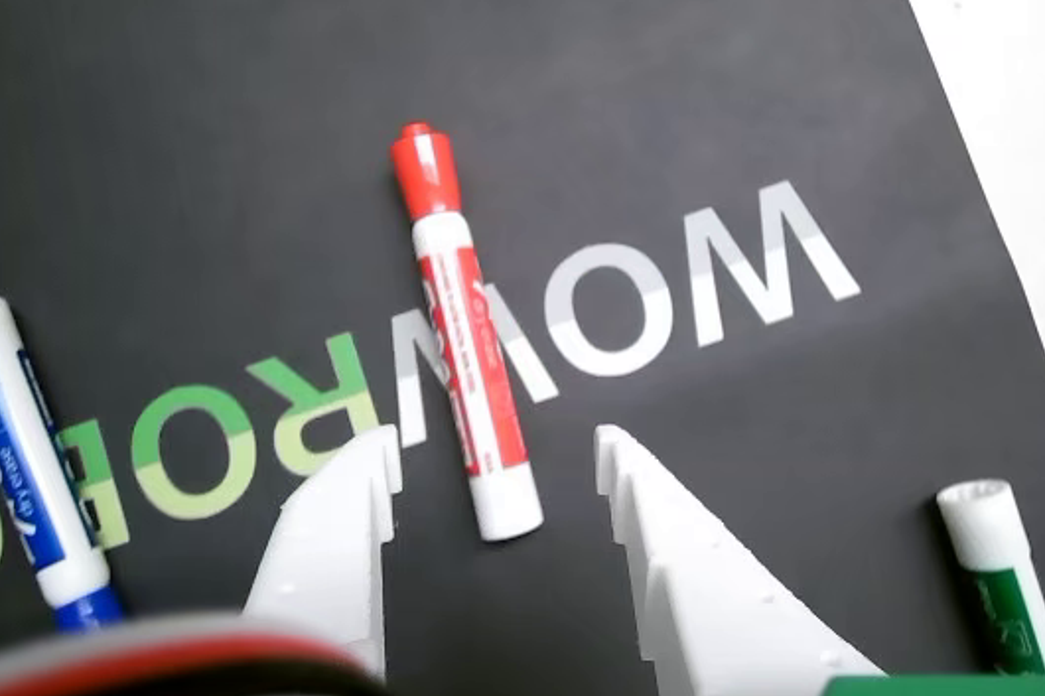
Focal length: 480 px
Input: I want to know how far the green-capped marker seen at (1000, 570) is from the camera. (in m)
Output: ~0.151 m.
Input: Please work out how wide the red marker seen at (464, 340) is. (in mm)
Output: ~19 mm.
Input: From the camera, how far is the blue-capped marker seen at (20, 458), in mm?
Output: ~163 mm.
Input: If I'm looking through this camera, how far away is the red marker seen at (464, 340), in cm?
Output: ~16.3 cm.
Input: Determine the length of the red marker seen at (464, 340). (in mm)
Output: ~146 mm.
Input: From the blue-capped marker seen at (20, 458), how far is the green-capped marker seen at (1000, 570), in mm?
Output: ~323 mm.
